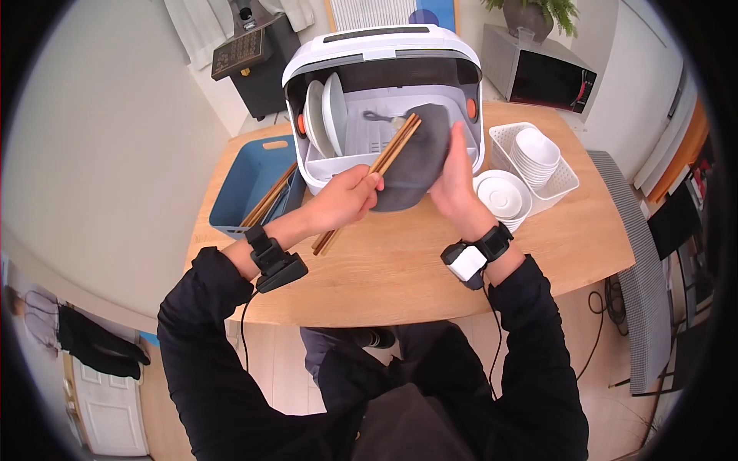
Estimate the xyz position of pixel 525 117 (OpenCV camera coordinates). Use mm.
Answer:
(569, -371, 605)

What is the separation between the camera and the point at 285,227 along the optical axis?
0.828 ft

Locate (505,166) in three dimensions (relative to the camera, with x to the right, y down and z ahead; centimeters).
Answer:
(29.6, -11.9, 40.6)

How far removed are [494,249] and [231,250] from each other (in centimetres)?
31.3

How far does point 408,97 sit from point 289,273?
0.507 m

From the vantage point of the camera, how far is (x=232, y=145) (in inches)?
26.90

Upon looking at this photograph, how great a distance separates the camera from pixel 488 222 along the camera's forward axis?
0.866 feet

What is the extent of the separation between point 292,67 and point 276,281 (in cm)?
35.8

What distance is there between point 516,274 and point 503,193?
172mm

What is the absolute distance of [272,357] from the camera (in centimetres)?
110.1

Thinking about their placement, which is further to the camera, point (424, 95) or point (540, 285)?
point (424, 95)

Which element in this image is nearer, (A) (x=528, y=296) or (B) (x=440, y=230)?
(A) (x=528, y=296)

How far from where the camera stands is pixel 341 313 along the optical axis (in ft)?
1.276

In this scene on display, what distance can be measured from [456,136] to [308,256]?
13.30 inches

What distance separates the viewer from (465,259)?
275 mm

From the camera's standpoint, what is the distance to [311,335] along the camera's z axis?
65.5 cm

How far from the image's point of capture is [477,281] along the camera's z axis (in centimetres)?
27.8

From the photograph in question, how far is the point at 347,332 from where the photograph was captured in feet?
2.382

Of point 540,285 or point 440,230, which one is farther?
point 440,230

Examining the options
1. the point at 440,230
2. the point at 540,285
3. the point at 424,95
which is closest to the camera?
the point at 540,285

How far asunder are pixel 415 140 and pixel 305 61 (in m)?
0.237

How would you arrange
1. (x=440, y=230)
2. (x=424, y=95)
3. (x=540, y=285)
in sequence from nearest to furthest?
(x=540, y=285) → (x=440, y=230) → (x=424, y=95)

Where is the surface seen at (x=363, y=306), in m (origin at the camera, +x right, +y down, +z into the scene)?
(0.004, 0.141, 0.387)
